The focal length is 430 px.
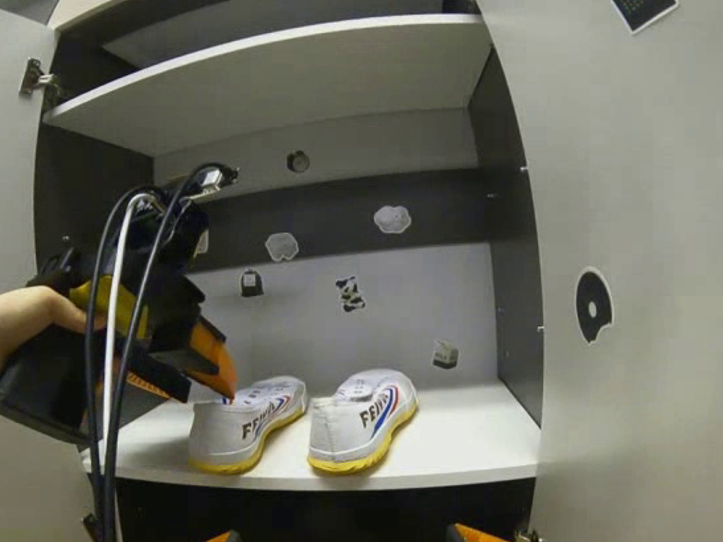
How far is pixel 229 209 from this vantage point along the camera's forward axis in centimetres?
62.0

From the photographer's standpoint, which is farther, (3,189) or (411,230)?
(411,230)

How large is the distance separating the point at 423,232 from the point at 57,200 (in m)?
0.484

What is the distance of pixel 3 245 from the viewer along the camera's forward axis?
0.953 ft

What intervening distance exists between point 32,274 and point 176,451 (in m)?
0.258

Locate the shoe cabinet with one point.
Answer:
[270, 76]

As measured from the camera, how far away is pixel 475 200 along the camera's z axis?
0.601 meters

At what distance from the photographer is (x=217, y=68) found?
0.380 metres

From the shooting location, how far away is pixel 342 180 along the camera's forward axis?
612mm

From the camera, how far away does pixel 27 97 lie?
12.40 inches

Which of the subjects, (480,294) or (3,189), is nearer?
(3,189)

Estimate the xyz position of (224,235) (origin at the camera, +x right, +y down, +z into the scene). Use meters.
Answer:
(-0.207, -0.065, 0.619)

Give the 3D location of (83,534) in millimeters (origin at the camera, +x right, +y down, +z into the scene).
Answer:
(-294, 299, 286)

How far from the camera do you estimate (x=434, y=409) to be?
18.44 inches

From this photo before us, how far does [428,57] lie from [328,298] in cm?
39.4

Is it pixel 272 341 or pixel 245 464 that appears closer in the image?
pixel 245 464

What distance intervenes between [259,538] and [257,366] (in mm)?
291

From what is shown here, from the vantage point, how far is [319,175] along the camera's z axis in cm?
61.2
